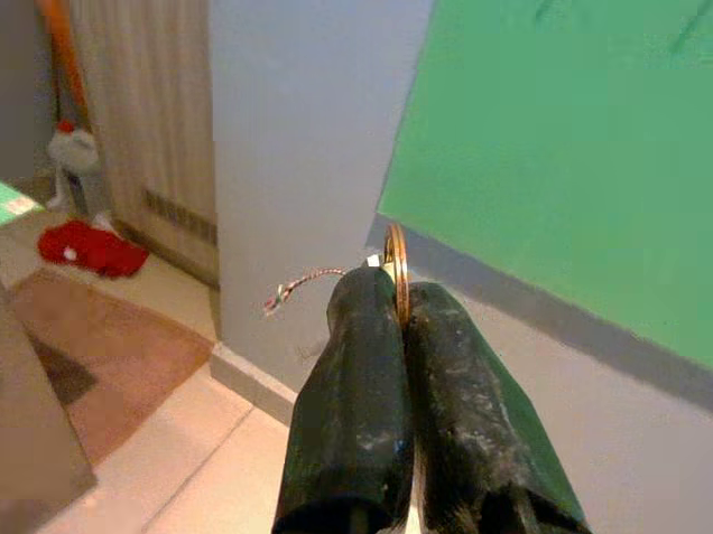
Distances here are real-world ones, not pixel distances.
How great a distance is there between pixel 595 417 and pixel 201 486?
2.074 ft

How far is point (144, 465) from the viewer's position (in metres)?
0.785

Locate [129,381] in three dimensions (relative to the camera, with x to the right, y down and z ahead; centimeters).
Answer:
(-44.3, 22.3, 87.7)

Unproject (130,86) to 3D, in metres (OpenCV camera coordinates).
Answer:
(-0.434, -0.346, 0.856)

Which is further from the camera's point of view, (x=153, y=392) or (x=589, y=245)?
(x=153, y=392)

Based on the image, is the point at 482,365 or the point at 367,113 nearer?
the point at 482,365

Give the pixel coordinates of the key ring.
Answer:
[396, 270]

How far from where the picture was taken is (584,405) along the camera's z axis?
0.532m

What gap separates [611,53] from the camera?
0.347m

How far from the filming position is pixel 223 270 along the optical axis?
77.1cm

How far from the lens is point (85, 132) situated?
107.2 centimetres

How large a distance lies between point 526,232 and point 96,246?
3.247 feet

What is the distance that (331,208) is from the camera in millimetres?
577

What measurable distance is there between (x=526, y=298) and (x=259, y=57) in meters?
0.412

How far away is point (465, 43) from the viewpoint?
394 millimetres

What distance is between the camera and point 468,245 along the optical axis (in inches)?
19.32

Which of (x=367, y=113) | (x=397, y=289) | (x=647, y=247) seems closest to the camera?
(x=397, y=289)

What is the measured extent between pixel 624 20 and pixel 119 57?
2.761 ft
